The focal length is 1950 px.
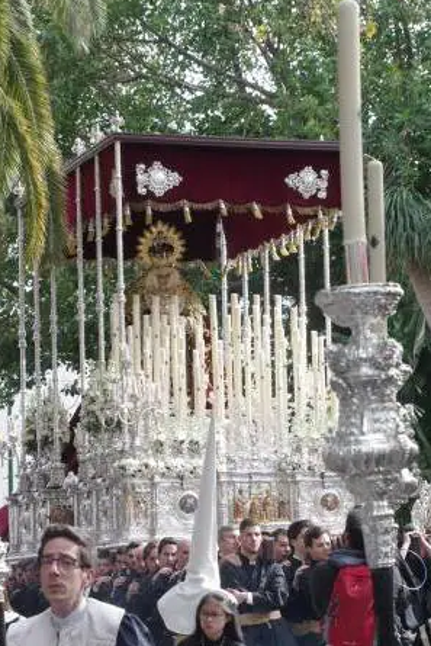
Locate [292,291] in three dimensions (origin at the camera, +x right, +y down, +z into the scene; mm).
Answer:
(1220, -505, 30954)

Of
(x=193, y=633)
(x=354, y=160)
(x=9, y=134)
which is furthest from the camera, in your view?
(x=9, y=134)

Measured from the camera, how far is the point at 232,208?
1982cm

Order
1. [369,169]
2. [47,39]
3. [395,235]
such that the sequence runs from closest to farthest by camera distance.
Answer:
[369,169] → [395,235] → [47,39]

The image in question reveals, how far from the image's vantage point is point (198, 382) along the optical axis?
18995 mm

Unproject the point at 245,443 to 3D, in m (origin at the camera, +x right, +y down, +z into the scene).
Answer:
(0.30, 1.17, 18.98)

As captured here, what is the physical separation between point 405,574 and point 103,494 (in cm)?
662

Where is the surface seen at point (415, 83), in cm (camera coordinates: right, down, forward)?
(277, -330, 2712)

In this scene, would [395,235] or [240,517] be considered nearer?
[240,517]

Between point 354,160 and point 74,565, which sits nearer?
point 354,160

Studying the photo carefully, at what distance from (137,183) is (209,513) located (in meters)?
8.42

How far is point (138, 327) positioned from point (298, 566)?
5.43 metres

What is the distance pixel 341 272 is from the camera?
100.0ft

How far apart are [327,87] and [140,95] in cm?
446

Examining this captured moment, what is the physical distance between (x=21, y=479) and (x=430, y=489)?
14.3 ft

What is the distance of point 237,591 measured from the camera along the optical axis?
13689 millimetres

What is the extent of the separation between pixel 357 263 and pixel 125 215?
1540 centimetres

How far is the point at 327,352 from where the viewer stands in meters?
4.74

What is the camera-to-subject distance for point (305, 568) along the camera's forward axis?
13697 mm

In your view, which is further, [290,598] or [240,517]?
[240,517]

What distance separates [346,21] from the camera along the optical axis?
14.7ft

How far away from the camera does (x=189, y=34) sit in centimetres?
3103

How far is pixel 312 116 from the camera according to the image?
1124 inches
